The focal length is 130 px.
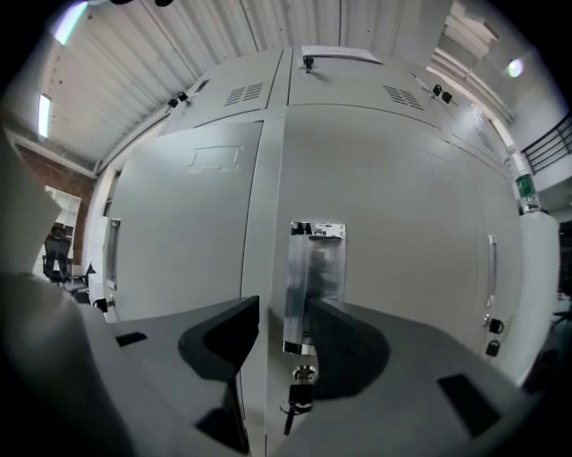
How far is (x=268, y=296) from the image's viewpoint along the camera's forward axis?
0.364 ft

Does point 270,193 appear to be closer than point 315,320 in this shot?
No

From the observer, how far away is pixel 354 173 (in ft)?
0.388

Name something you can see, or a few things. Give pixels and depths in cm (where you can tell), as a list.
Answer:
- chrome handle (315, 280): 10.1 cm
- key (298, 396)
- grey locker door (410, 260)

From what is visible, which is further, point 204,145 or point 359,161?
point 204,145

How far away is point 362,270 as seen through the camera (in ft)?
0.332

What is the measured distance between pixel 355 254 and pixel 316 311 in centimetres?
5.6

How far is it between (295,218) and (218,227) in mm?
77

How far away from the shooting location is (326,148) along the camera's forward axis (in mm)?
128

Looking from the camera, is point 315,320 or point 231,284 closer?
point 315,320

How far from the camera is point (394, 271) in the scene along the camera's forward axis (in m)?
0.096

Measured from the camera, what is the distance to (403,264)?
0.314ft

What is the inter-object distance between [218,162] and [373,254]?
0.188m

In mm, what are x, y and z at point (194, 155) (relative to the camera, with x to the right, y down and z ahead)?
(-118, -98, 143)

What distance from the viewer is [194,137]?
0.149 m

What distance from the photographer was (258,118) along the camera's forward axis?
0.504 feet

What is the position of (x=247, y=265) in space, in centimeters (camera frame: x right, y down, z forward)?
(-3.5, 3.2, 11.9)

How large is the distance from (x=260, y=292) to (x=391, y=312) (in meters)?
0.119
